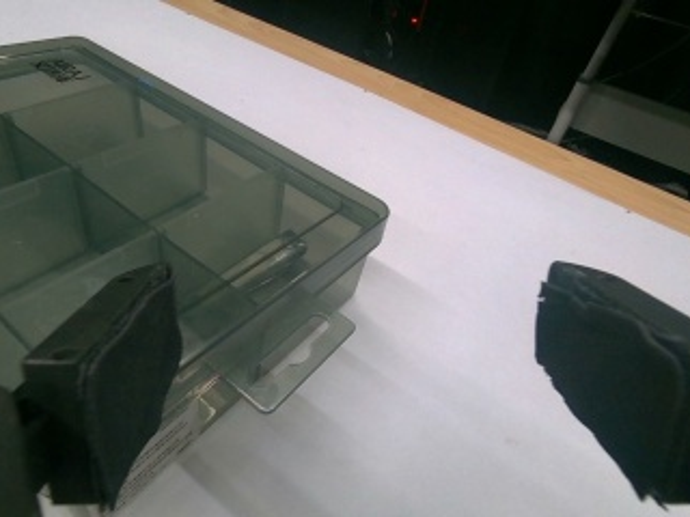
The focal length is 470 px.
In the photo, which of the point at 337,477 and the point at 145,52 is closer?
the point at 337,477

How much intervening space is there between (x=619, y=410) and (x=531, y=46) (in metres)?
1.616

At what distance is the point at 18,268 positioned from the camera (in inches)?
6.62

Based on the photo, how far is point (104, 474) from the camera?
60 mm

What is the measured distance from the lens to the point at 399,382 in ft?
0.579

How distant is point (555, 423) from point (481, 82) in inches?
62.37

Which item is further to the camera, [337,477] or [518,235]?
[518,235]

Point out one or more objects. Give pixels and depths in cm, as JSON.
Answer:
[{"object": "box", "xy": [76, 184], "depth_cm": 16.8}]

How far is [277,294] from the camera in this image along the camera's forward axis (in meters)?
0.135

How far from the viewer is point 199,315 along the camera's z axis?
0.400ft

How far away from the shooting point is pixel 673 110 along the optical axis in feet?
4.535

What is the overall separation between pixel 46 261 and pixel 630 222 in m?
0.313

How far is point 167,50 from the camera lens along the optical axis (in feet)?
1.177

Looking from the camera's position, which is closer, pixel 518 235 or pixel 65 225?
pixel 65 225

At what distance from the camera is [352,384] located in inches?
6.74

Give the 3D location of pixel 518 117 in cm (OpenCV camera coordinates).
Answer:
(57.2, -46.8, 158.7)

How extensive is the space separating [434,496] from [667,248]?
220mm

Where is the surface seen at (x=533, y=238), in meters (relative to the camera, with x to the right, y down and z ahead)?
(0.103, -0.011, 0.263)
